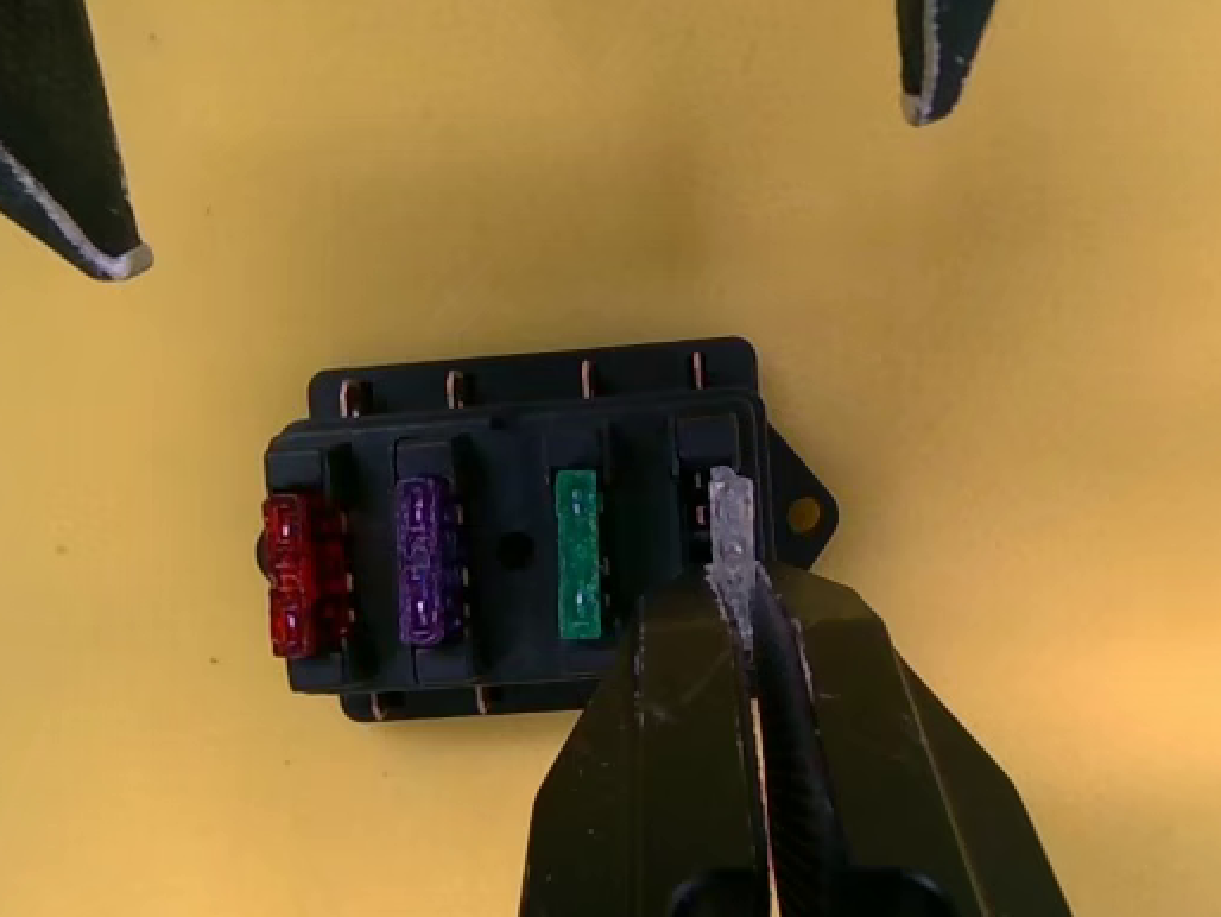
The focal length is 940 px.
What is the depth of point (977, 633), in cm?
13.2
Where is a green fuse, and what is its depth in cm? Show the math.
Location: (576, 492)
Edges: (575, 471), (581, 639)
Apparent size = √((581 − 575)² + (639 − 471)²) = 168 px
Physical size ≈ 2.0 cm
Distance = focal length × physical size ÷ apparent size = 940 × 2.0 ÷ 168 = 11.2 cm
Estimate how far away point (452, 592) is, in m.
0.115
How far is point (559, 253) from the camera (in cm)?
13.5
